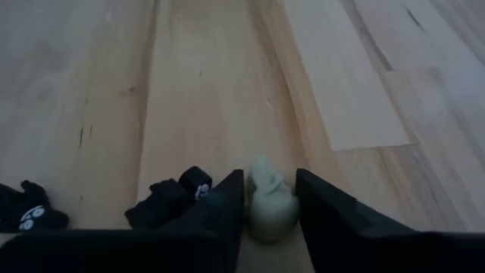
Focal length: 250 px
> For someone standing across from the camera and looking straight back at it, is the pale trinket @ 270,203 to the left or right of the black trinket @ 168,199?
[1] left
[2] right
1
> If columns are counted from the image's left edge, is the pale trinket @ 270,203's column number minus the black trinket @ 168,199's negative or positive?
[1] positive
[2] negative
1
